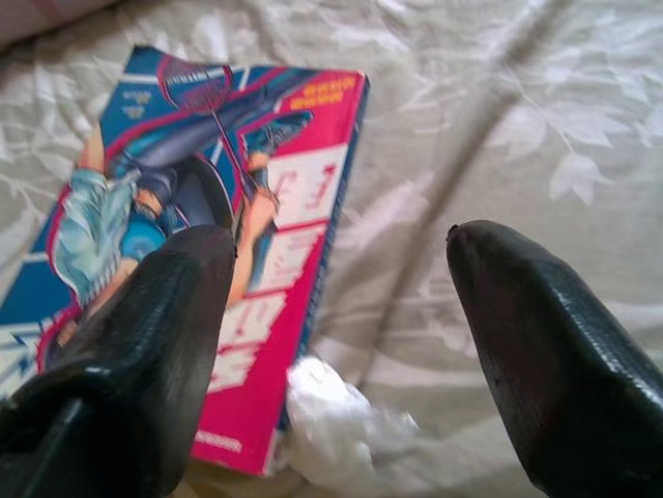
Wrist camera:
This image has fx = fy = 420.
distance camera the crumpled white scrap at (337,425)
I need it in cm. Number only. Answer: 16.2
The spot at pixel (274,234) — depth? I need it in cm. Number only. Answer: 19.6
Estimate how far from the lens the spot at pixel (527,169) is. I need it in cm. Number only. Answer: 21.0
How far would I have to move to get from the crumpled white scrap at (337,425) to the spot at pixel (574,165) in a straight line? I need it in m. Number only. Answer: 0.170
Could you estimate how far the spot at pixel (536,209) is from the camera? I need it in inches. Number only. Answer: 7.9
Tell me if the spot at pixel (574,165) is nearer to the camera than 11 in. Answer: Yes.
